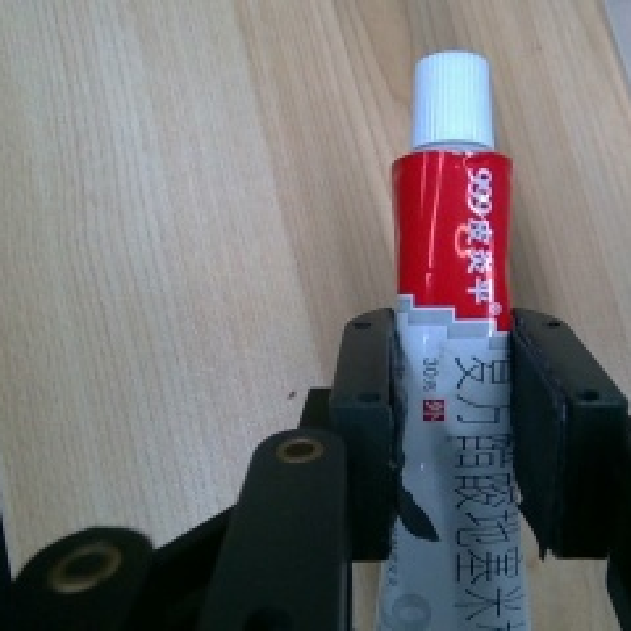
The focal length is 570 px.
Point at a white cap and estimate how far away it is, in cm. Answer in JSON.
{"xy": [453, 72], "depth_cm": 9.6}
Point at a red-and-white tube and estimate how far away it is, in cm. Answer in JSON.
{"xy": [453, 574], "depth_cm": 9.0}
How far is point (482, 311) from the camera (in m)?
0.093
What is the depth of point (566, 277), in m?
0.145
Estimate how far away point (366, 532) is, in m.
0.076
